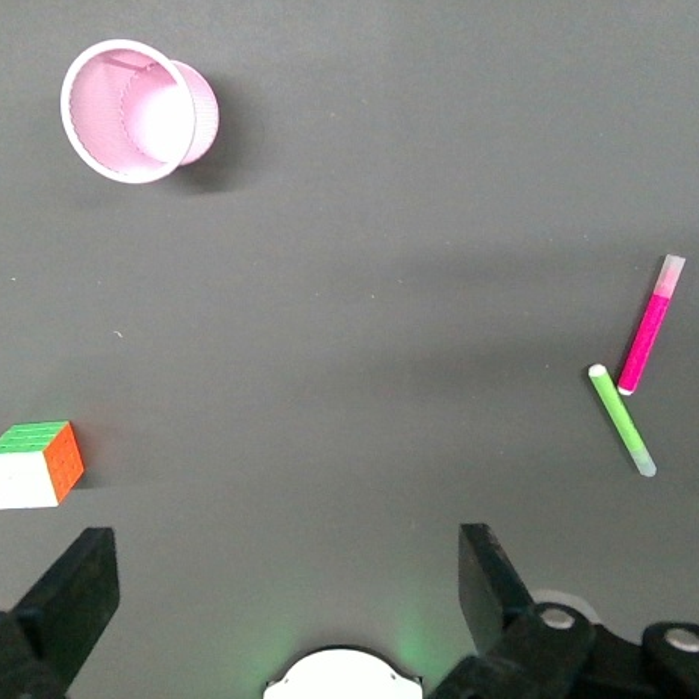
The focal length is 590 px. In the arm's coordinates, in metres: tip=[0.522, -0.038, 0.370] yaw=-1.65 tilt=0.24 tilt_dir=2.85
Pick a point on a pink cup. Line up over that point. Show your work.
Pink cup: pixel (138, 109)
Where the gripper would land: (337, 275)
Gap right in the picture ≈ -0.161 m
Gap up in the picture ≈ 0.142 m
Picture right, in the arm's axes = (cos(yaw), sin(yaw)) = (cos(-1.65), sin(-1.65)) = (-0.079, -0.997)
Picture up, in the arm's axes = (-sin(yaw), cos(yaw)) = (0.997, -0.079)
Move = gap right × picture right + gap up × picture up = -0.161 × (-0.079, -0.997) + 0.142 × (0.997, -0.079) = (0.154, 0.149) m
New position = tip + move = (0.522, -0.038) + (0.154, 0.149) = (0.676, 0.111) m
Distance to move = √(0.154² + 0.149²) = 0.214 m
Lined up to begin with (within 0.02 m)? 0.214 ≥ 0.02, so no
